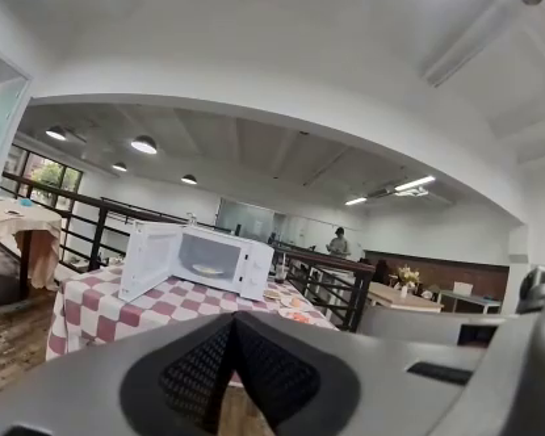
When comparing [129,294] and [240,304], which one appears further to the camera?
[240,304]

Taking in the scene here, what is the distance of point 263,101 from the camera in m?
1.673

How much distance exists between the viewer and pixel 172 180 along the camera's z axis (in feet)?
14.728

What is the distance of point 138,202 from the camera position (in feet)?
13.845

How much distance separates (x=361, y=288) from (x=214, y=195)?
391.6cm

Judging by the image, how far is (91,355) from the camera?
4.4 centimetres

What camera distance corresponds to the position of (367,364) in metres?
0.059

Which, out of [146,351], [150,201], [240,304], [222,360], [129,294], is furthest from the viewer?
[150,201]

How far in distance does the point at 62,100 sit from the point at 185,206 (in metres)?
3.424

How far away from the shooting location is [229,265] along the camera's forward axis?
2.941 feet

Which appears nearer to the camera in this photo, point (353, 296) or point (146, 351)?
point (146, 351)

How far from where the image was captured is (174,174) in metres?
4.505

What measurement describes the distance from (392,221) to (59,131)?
29.425ft

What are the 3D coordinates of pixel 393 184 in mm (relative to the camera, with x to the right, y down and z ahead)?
(2867, -771, 4549)

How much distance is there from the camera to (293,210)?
17.288ft

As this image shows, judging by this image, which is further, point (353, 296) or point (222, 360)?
point (353, 296)

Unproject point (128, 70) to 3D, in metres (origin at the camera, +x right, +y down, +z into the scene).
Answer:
(-1.496, -1.698, 1.518)

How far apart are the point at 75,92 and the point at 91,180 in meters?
3.448

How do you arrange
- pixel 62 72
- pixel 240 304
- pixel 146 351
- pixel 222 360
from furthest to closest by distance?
1. pixel 62 72
2. pixel 240 304
3. pixel 222 360
4. pixel 146 351

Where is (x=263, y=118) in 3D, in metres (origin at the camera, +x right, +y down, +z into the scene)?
(-0.057, -0.930, 1.771)

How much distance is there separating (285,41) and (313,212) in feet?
13.499

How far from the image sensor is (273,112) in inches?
66.02

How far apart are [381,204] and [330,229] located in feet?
5.859
